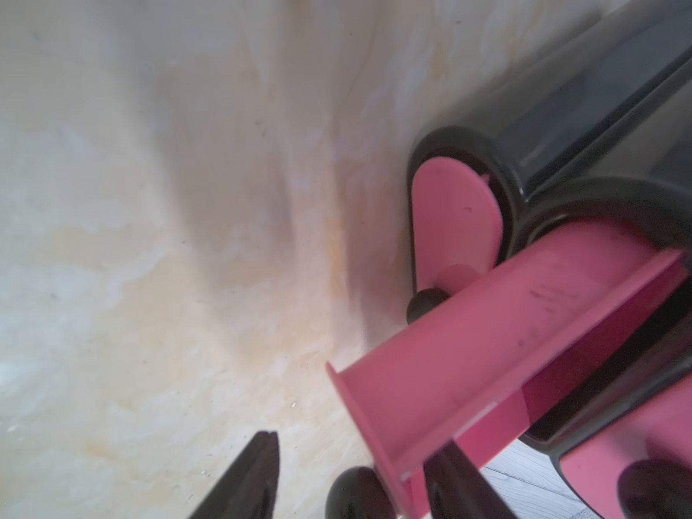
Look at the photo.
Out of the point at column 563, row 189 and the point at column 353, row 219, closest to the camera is the point at column 563, row 189.
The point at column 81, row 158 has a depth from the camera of 7.5 centimetres.
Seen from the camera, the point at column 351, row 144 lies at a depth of 12.8 centimetres.
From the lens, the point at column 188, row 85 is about 8.3 centimetres away.
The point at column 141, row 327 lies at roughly 10.7 centimetres from the camera.
